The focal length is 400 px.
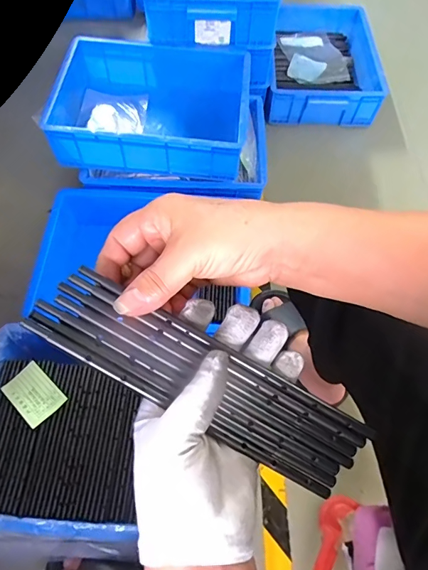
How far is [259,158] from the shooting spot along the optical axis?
0.92m

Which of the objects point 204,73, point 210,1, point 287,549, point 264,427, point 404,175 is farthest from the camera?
point 404,175

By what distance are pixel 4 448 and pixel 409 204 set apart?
1151 mm

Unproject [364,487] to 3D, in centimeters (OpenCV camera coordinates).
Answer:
(26.1, 35.3, 70.2)

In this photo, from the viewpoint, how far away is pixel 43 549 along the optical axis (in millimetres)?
573

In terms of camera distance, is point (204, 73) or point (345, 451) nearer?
point (345, 451)

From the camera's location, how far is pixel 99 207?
2.834ft

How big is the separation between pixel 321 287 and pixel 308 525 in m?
0.54

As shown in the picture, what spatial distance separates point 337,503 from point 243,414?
0.51 m

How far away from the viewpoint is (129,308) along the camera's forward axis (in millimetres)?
247

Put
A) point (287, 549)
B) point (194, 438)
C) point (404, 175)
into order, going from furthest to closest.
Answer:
point (404, 175) → point (287, 549) → point (194, 438)

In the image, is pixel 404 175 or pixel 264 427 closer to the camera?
pixel 264 427

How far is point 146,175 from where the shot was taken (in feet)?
2.89

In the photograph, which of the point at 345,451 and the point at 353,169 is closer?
the point at 345,451

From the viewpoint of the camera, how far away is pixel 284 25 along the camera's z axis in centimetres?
129.0

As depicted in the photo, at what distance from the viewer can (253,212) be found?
0.814 feet

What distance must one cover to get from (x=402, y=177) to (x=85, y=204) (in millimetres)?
867

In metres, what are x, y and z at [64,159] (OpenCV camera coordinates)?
(-0.321, -0.269, 0.866)

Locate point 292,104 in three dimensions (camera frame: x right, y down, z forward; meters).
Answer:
(0.208, -0.477, 1.069)

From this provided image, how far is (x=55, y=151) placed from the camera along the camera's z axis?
84.5 cm

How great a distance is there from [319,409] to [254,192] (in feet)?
2.25

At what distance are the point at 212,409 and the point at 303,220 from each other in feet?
0.42

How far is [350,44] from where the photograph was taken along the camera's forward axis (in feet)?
4.22
